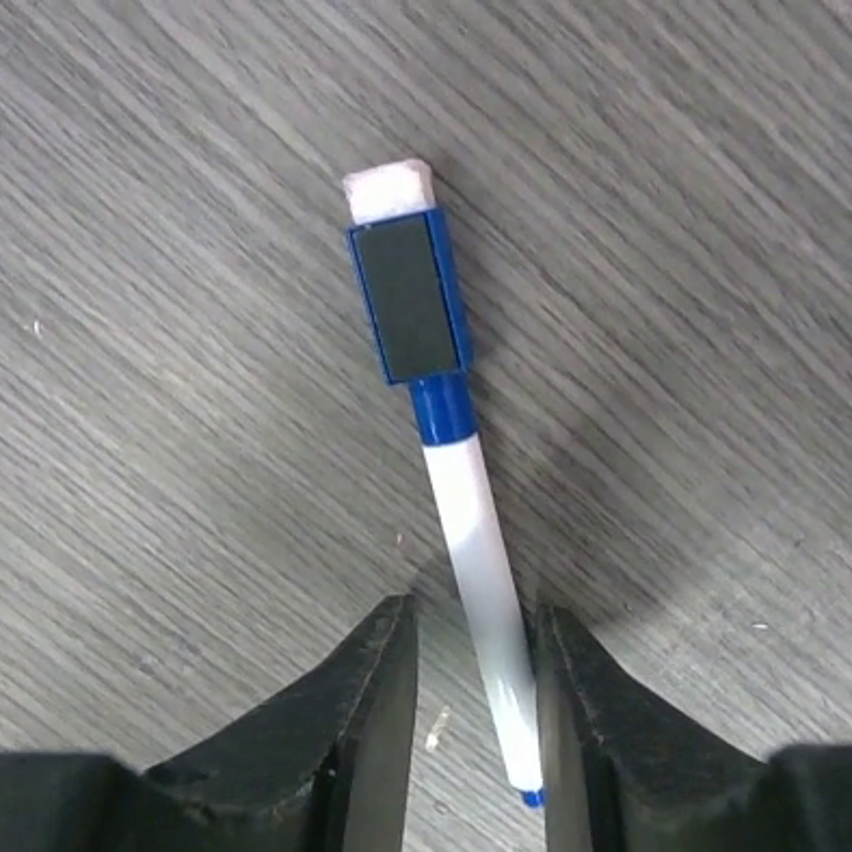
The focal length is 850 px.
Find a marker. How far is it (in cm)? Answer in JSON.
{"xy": [401, 243], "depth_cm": 11.9}
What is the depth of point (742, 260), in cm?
12.5
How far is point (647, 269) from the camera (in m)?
0.127
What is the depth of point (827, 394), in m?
0.131
